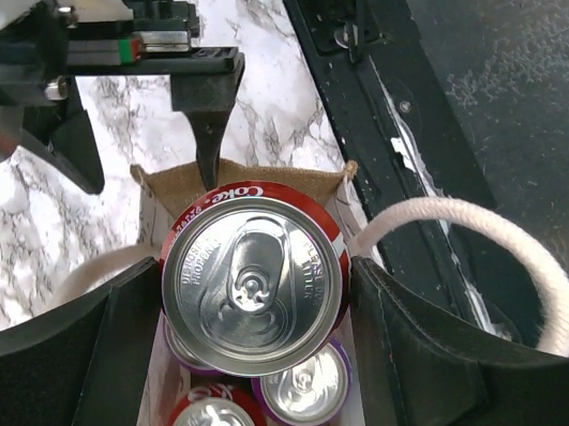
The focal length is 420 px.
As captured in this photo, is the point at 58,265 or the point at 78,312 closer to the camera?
the point at 78,312

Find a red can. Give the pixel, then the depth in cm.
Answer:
[253,284], 12.4 cm

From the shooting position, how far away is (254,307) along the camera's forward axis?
0.405 ft

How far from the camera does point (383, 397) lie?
0.333 ft

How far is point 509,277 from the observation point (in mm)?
394

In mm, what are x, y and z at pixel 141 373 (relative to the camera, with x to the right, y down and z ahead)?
(-41, 46, 120)

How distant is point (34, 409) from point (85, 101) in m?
0.416

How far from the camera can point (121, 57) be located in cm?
13.5

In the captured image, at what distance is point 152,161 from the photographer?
40.8 centimetres

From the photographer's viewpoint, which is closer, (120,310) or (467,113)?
(120,310)

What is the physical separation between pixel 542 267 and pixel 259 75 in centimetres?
35.2

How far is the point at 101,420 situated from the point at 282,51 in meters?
0.417

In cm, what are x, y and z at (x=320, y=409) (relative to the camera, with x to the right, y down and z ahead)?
(2.2, 12.0, 25.4)

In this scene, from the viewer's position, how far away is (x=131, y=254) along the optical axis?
21.2 centimetres

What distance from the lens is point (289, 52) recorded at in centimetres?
44.5

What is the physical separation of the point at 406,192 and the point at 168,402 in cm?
28.2

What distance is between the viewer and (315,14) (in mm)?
454

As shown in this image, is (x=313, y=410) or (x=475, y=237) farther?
(x=475, y=237)
